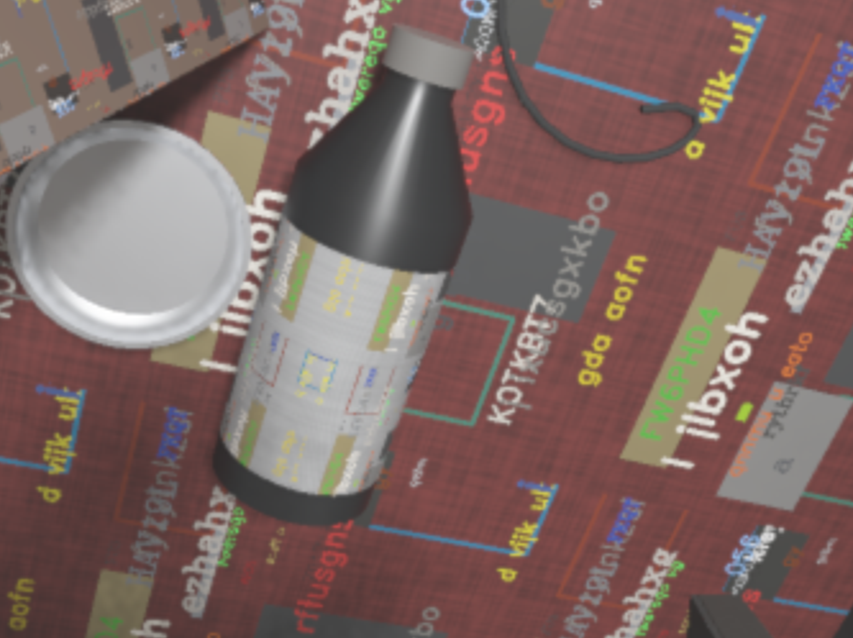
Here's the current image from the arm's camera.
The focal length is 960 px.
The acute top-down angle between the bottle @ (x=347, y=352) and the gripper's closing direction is 72 degrees.
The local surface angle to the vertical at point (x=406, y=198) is 60 degrees.
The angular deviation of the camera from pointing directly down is 26 degrees.
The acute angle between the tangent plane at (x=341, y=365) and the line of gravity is 86 degrees.
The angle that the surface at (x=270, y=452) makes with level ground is 31 degrees.
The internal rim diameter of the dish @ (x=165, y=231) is 8.7 centimeters.
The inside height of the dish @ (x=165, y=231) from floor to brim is 1.1 centimeters.
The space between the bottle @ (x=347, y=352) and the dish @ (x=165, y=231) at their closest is 0.9 centimeters.
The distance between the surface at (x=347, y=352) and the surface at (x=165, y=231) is 9.5 centimeters.
